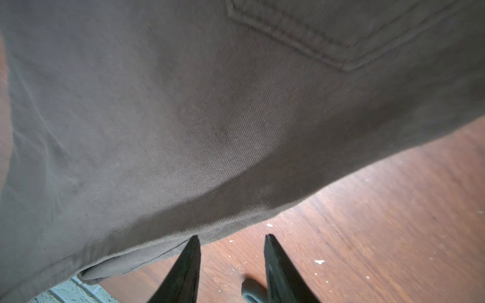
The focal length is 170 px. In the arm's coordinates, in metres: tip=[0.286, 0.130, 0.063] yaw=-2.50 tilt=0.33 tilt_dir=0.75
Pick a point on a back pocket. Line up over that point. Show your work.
Back pocket: at (344, 32)
Where the gripper would land: (257, 192)
Error right in the image ≈ 0.034 m
Error up in the image ≈ 0.098 m
Image right, in the arm's axes = (cos(yaw), sin(yaw)) = (cos(-2.50), sin(-2.50)) = (-0.801, -0.598)
Image up, in the arm's axes = (-sin(yaw), cos(yaw)) = (0.598, -0.801)
Move = error right × image right + error up × image up = 0.034 × (-0.801, -0.598) + 0.098 × (0.598, -0.801) = (0.031, -0.099) m
Target = tip + move = (0.286, 0.130) + (0.031, -0.099) = (0.317, 0.031) m
Length of the move = √(0.031² + (-0.099)²) = 0.104 m
Already lined up (within 0.02 m)? 0.104 ≥ 0.02, so no
